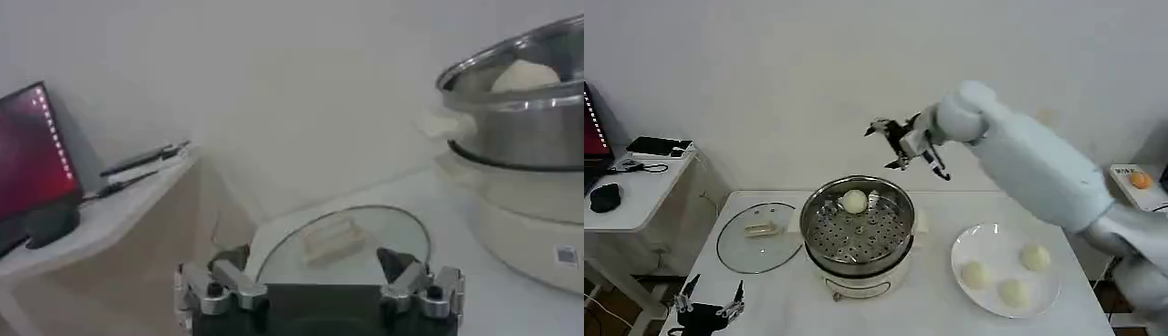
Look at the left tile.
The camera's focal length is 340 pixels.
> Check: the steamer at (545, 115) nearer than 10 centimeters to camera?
No.
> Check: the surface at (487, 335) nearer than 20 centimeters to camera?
No.
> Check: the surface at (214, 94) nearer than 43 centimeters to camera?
No.
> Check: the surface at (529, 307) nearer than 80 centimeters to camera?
Yes.
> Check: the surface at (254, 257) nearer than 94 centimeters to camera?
Yes.
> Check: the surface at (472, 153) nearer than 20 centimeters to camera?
No.
